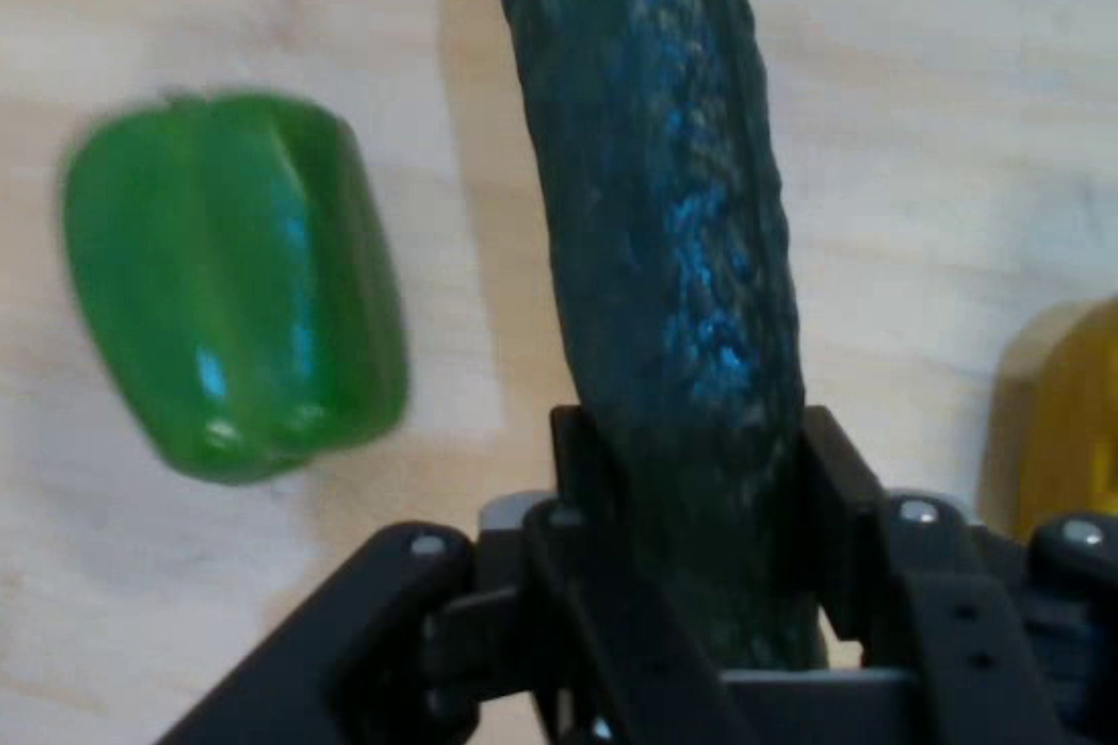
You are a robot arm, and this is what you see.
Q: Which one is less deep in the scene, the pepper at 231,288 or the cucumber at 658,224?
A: cucumber
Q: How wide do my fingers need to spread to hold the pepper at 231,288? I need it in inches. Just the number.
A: 2.8
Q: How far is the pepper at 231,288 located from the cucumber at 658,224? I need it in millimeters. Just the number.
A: 117
